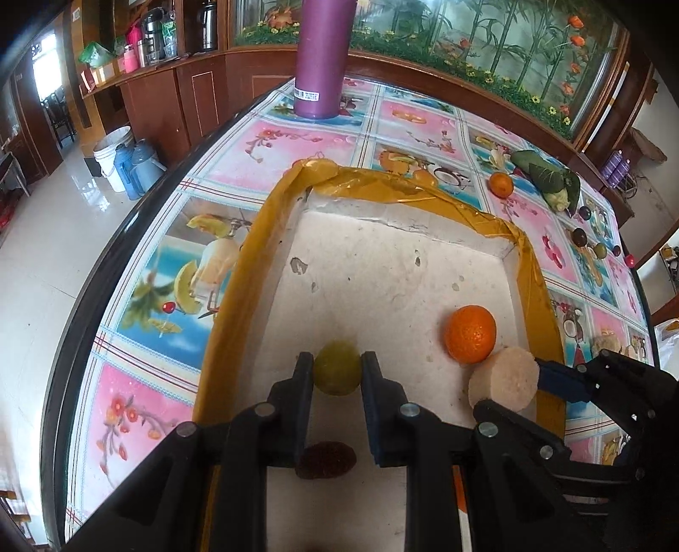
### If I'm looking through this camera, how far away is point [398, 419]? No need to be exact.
~3 in

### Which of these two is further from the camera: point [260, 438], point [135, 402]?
Point [135, 402]

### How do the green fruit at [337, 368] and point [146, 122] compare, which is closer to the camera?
The green fruit at [337, 368]

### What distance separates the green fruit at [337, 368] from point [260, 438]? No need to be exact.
~2 in

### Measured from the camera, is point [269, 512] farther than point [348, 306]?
No

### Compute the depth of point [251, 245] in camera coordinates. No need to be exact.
~4 in

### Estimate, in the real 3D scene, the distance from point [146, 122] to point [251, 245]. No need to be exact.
~59 in

